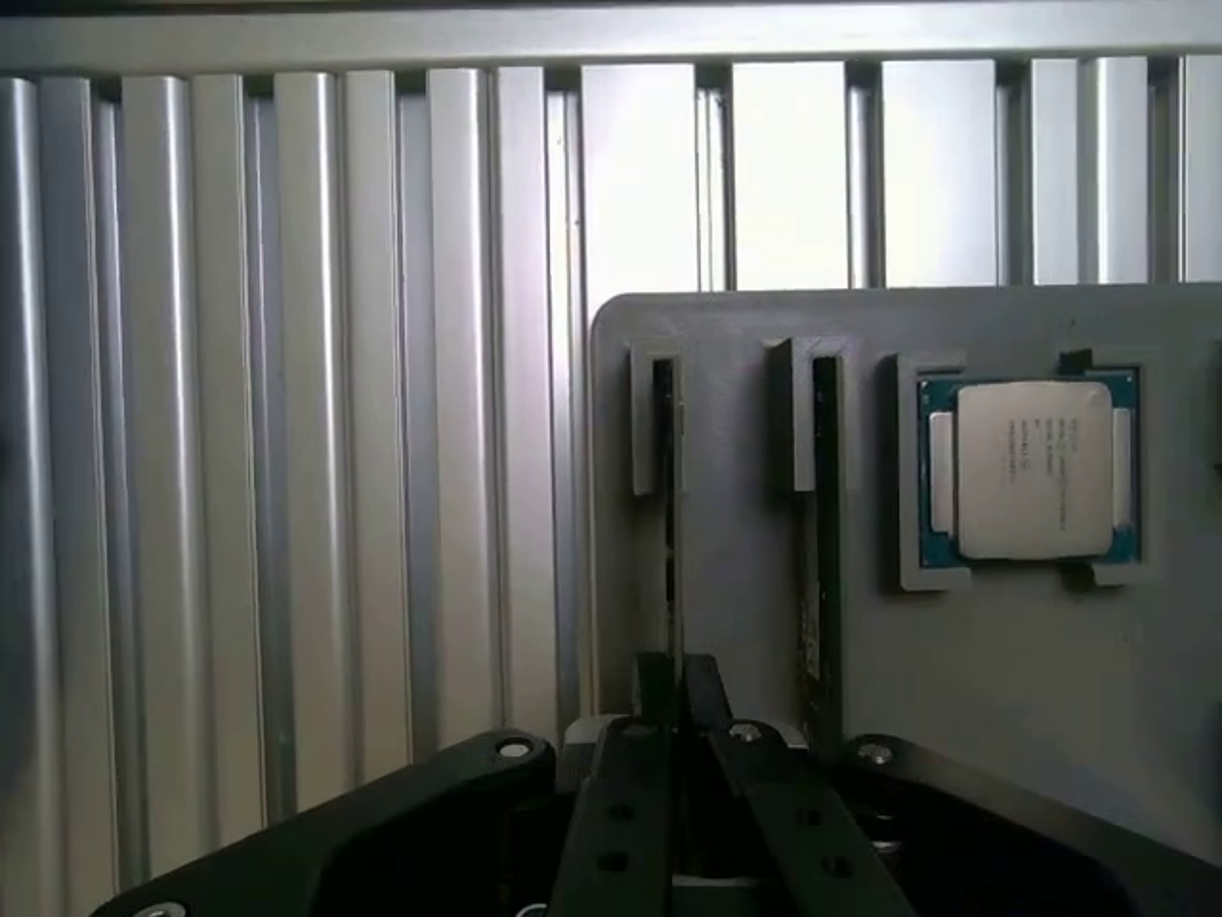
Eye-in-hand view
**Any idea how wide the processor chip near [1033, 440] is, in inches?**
1.5

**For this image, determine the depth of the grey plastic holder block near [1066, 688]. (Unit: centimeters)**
19.1

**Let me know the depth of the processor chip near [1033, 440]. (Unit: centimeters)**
17.6

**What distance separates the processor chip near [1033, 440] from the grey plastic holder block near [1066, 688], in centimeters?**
6.7

